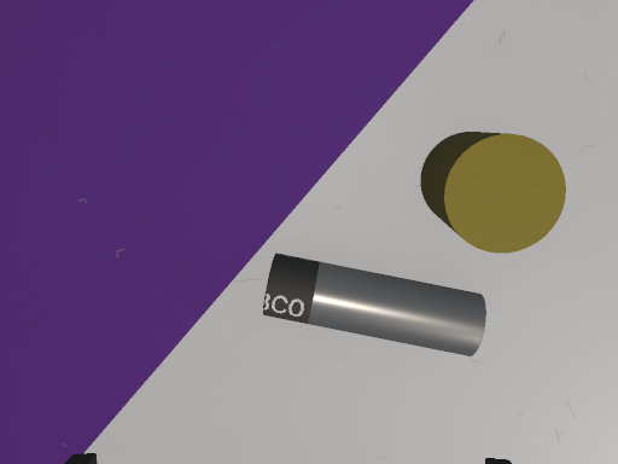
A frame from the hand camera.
The cylinder at 494,189 and pixel 460,6 differ in depth, and the closer of them is the cylinder at 494,189.
From the lens, the battery at 374,305 is about one hundred seventy-five millimetres away.
As far as I can tell, pixel 466,260 is one hundred ninety-two millimetres from the camera.
Pixel 519,328 appears at a camera distance of one hundred ninety-six millimetres.
The distance from the camera to pixel 17,358 is two hundred seven millimetres.
From the lens, pixel 304,434 is about two hundred seven millimetres away.
